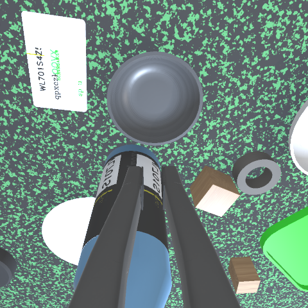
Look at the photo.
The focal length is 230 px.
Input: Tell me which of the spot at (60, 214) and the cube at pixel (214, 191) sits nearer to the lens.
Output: cube at pixel (214, 191)
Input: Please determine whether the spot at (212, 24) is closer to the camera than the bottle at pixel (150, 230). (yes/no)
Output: no
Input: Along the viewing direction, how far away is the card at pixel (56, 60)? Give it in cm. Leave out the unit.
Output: 22.3
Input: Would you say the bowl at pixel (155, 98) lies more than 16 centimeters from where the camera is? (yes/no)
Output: yes
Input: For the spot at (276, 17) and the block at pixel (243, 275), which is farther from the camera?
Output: block at pixel (243, 275)
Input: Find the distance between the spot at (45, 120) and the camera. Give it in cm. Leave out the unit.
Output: 25.4
